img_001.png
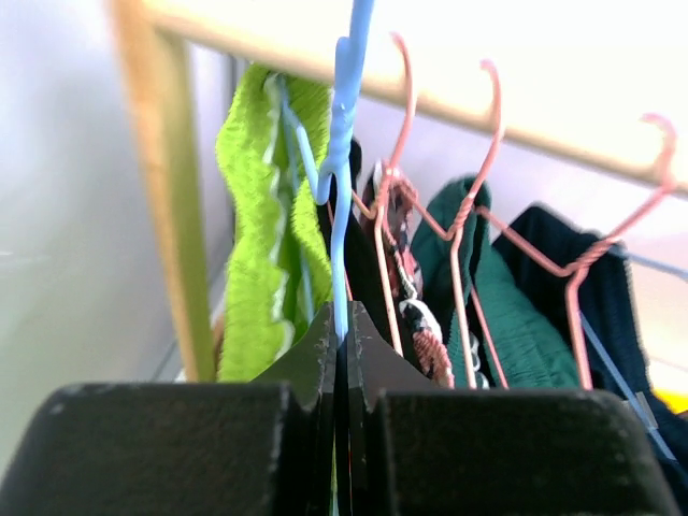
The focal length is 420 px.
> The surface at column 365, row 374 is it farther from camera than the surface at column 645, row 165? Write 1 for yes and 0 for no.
0
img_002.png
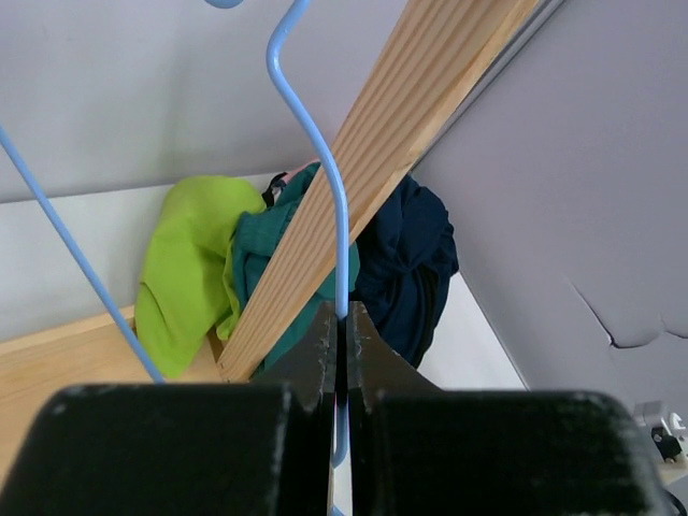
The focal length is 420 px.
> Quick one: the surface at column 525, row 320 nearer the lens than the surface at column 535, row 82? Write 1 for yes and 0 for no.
0
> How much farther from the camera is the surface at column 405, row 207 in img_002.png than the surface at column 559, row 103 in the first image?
37.7 centimeters
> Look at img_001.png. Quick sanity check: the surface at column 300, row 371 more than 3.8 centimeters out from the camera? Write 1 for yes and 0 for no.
1
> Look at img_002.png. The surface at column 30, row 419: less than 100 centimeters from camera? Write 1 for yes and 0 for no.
1
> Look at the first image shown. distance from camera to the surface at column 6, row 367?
35.3 centimeters
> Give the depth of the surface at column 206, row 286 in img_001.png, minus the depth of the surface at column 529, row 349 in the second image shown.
-46.4 centimeters
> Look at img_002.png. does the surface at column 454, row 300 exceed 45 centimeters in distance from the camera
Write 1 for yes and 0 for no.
1
